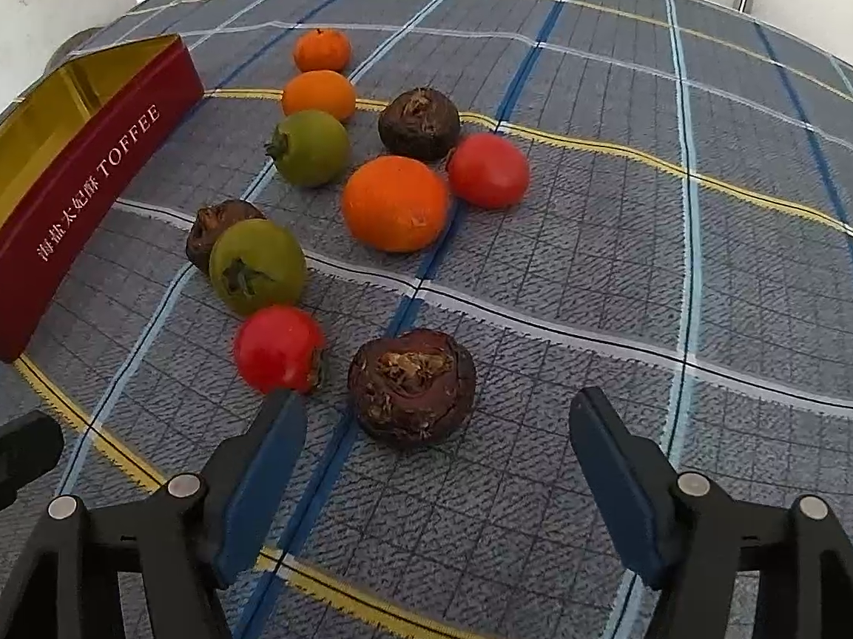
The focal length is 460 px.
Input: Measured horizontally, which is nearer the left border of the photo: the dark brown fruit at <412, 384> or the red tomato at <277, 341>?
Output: the red tomato
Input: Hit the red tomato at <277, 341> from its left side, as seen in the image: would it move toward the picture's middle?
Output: yes
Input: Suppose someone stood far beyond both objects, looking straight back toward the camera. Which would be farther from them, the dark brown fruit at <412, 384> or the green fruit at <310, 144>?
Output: the dark brown fruit
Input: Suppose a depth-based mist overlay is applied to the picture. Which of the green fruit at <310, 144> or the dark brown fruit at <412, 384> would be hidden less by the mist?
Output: the dark brown fruit
